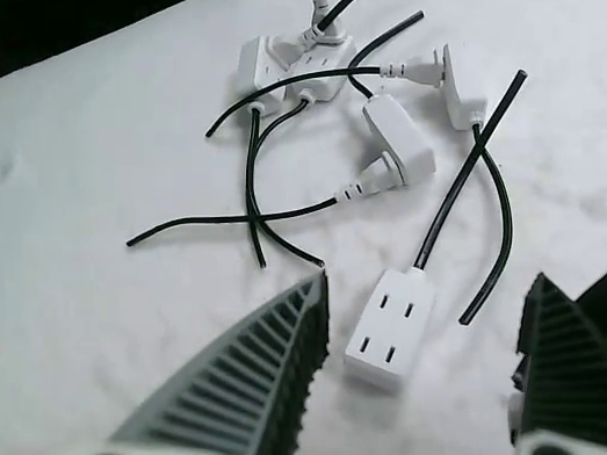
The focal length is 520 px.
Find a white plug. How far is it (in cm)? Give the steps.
Position in the image: (383, 347)
Opposite edges: (368, 382), (418, 269)
Span in the image = sqrt((418 - 368)^2 + (382 - 269)^2) = 124 px
True span ≈ 5.7 cm
Depth = focal length * true span / span in the image = 520 * 5.7 / 124 = 23.9 cm
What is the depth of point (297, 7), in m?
0.422
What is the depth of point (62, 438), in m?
0.245
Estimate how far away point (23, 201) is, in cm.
34.4
